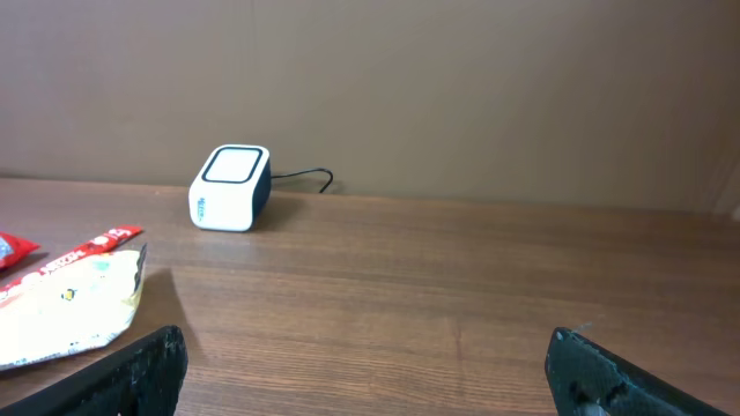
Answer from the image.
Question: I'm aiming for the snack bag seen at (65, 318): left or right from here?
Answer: left

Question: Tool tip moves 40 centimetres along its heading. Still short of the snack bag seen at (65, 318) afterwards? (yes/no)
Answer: no

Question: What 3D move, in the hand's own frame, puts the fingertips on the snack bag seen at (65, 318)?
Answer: 25.1 centimetres to the left; 14.1 centimetres down; 16.9 centimetres forward

